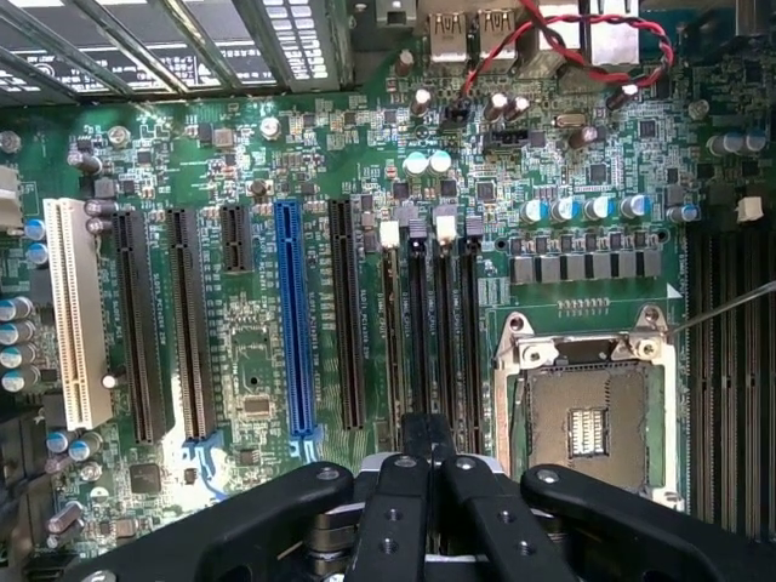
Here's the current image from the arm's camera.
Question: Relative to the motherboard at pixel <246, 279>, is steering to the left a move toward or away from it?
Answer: toward

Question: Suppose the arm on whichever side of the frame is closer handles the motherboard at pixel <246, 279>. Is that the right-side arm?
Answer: no

